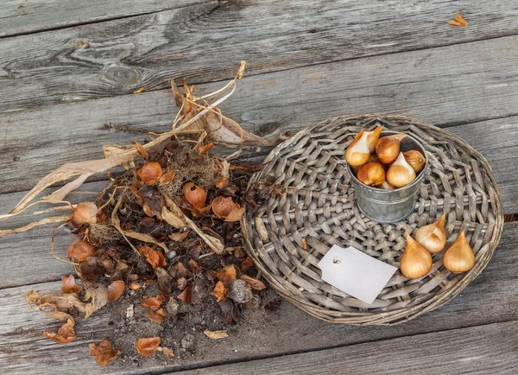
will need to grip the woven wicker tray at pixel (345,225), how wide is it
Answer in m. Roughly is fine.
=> 0.34
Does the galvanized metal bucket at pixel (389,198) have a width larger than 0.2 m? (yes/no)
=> no
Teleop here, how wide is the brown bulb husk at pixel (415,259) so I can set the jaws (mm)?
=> 39
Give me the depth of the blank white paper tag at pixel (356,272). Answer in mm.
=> 1110
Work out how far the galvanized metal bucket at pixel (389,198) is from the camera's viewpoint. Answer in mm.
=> 1085
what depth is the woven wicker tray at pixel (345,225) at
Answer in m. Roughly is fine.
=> 1.16
